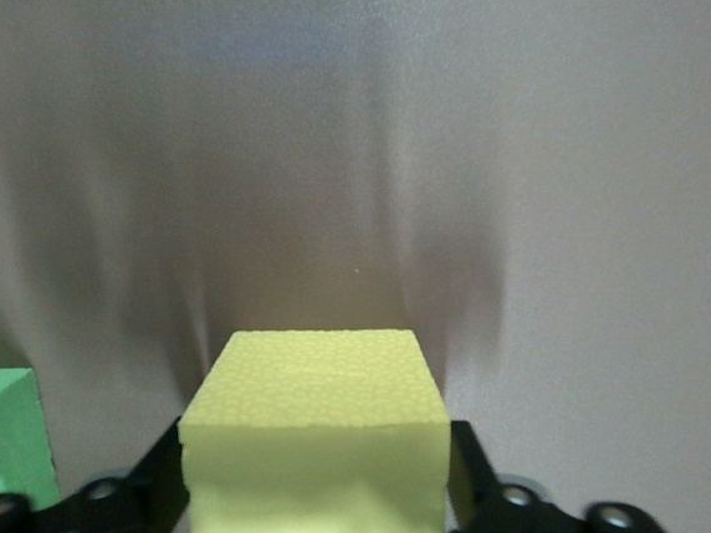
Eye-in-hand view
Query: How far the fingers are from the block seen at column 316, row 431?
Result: approx. 6.5 centimeters
